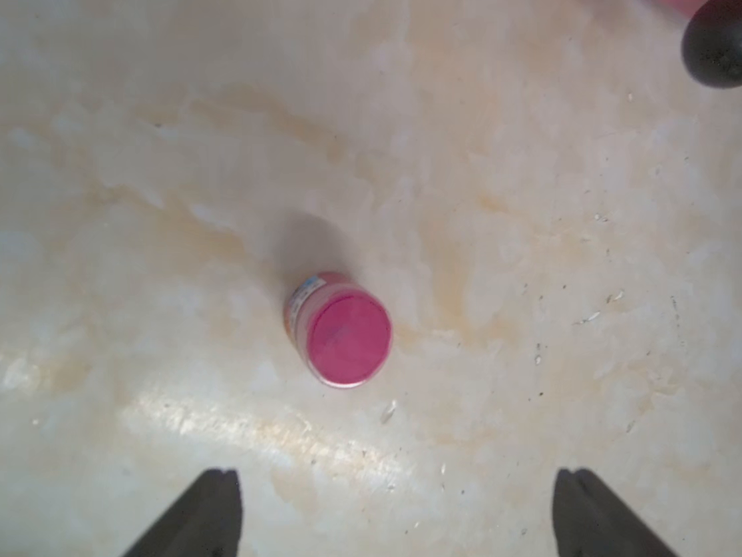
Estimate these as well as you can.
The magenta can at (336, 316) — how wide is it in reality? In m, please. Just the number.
0.04
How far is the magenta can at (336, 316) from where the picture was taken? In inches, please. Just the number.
6
